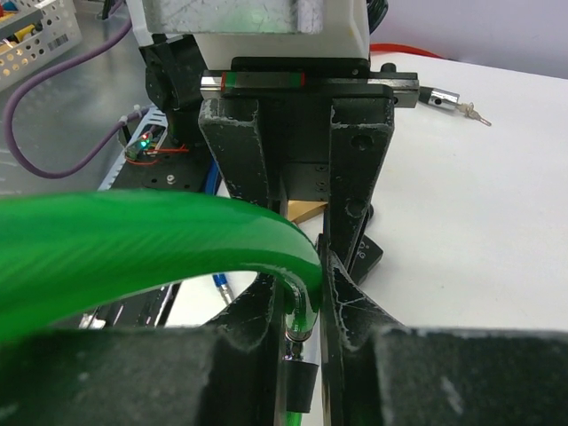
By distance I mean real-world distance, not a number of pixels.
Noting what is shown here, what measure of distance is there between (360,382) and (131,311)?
38.6 centimetres

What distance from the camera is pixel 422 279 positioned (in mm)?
400

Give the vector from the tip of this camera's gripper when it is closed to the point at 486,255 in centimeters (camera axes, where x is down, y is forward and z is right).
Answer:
(3.0, 26.8, 22.1)

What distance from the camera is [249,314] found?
8.6 centimetres

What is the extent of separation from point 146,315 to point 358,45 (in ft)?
1.10

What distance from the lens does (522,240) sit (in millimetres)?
429

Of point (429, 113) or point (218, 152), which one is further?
point (429, 113)

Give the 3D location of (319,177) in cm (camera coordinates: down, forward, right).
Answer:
(-1.7, 18.7, 1.8)

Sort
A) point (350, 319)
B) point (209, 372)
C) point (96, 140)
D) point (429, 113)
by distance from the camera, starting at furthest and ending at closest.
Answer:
point (429, 113)
point (96, 140)
point (350, 319)
point (209, 372)

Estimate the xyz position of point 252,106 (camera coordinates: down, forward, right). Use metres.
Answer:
(-0.037, 0.133, -0.011)

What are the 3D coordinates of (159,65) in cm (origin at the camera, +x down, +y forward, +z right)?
(-14.7, 39.1, -12.3)

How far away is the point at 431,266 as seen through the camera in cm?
40.9

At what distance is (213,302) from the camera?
38.5 centimetres

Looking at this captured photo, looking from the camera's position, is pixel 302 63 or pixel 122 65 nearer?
pixel 302 63

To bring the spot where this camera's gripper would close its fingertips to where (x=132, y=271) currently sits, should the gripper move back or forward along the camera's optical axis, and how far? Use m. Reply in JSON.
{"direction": "back", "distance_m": 0.093}

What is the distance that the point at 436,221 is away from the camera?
443mm

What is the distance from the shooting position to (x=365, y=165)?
140mm

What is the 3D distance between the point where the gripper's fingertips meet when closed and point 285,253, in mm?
65

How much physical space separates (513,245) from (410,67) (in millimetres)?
345

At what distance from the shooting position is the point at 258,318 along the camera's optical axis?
0.08 m

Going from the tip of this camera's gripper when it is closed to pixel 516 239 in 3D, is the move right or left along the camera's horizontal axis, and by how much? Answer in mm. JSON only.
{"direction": "right", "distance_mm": 264}

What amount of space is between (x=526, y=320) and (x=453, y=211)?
0.14m

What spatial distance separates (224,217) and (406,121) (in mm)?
528

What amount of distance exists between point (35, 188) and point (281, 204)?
0.40 metres

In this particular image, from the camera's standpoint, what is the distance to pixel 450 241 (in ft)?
1.40

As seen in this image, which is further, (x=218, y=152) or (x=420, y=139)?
(x=420, y=139)

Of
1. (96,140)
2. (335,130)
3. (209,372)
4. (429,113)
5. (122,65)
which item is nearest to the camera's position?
(209,372)
